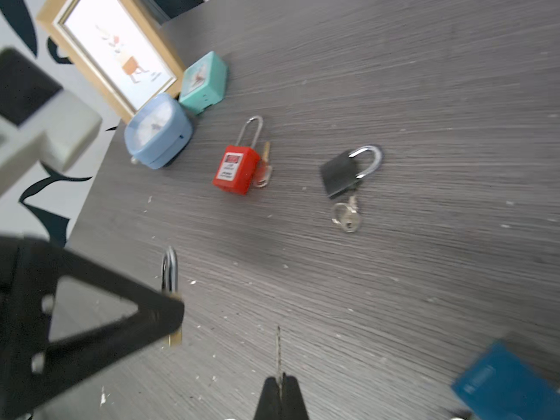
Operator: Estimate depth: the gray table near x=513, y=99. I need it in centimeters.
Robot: 19.9 cm.
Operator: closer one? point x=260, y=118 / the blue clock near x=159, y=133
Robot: Point x=260, y=118.
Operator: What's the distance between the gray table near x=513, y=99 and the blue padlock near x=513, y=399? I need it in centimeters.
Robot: 17.4 cm.
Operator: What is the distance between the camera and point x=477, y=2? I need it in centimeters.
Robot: 24.3 cm.
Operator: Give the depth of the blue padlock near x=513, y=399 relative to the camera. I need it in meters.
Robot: 0.135 m.
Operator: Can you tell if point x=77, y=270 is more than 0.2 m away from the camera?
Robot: No.
